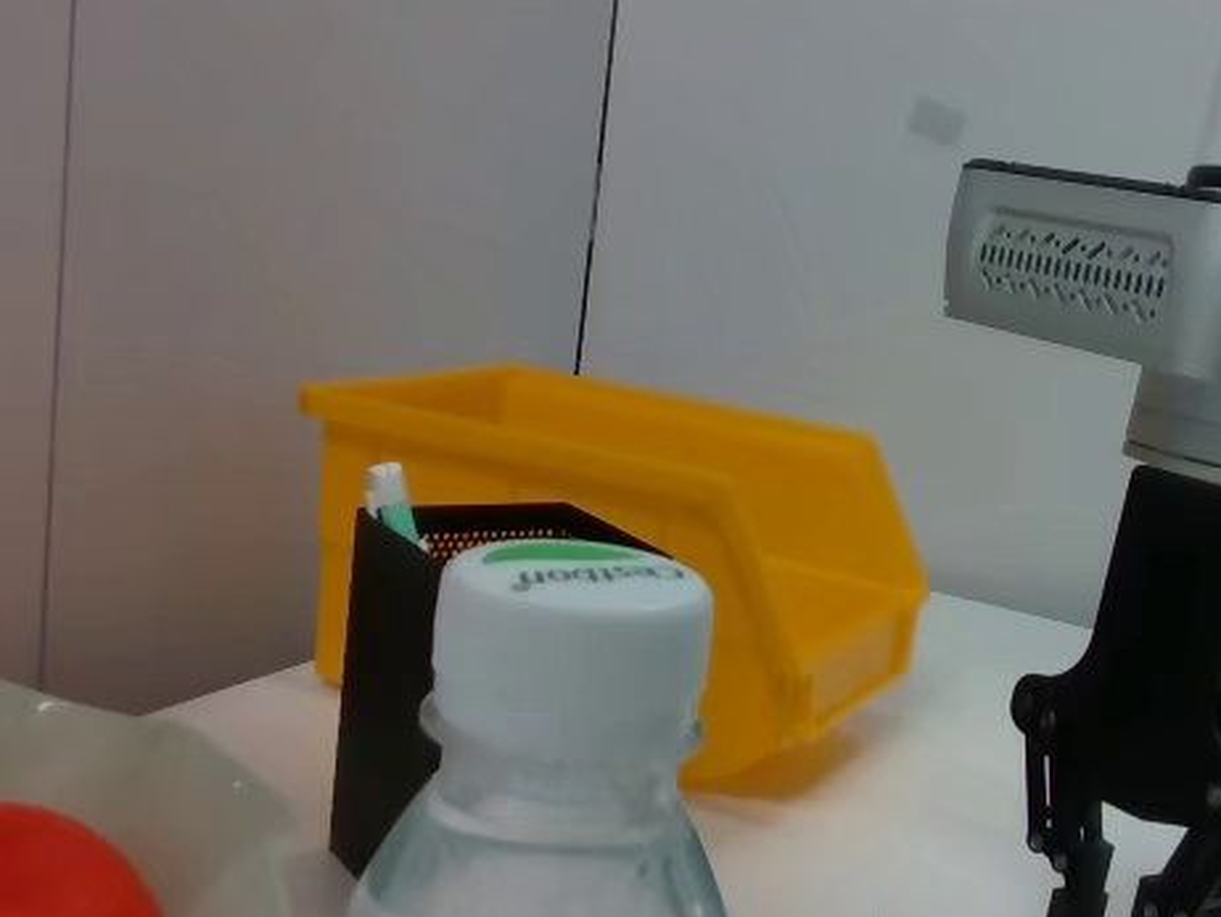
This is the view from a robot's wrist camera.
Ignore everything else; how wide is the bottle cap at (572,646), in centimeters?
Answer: Roughly 3.1 cm.
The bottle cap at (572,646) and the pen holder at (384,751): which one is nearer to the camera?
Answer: The bottle cap.
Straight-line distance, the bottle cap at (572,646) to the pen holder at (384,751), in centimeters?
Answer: Roughly 31.1 cm.
